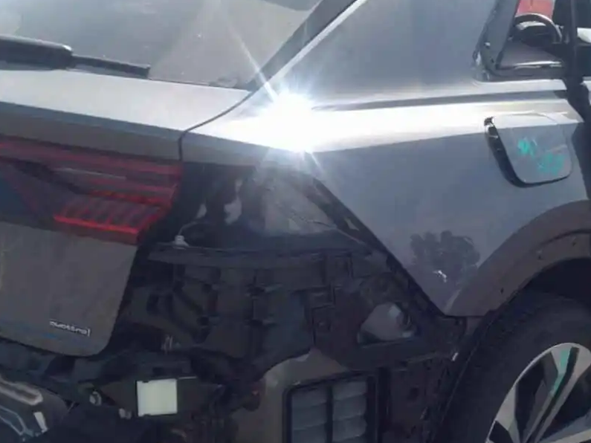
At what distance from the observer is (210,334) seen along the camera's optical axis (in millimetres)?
2262

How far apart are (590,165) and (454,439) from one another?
841 mm

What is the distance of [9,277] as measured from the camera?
2592mm

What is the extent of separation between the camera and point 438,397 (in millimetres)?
2553

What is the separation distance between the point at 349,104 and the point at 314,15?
0.25 meters

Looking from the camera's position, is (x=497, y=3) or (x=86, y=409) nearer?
(x=86, y=409)

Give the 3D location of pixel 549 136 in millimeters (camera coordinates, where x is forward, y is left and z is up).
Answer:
(2851, -644, 216)

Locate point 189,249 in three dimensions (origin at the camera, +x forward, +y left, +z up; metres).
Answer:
(2.28, 0.21, -0.06)

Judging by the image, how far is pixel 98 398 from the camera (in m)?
2.45

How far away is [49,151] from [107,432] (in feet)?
2.00

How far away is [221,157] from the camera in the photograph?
2.28m

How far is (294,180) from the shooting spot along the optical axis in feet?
7.53

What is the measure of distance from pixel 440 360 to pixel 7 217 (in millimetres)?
1000

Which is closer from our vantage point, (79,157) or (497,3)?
(79,157)

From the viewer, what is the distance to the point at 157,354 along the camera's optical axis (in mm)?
2341

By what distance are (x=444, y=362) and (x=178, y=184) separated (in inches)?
28.0

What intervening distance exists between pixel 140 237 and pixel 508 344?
37.5 inches

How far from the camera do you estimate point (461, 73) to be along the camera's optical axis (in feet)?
9.10

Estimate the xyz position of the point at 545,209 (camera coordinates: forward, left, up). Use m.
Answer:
(2.76, -0.61, 0.03)

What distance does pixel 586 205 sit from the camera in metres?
2.90

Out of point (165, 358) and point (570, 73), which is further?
point (570, 73)
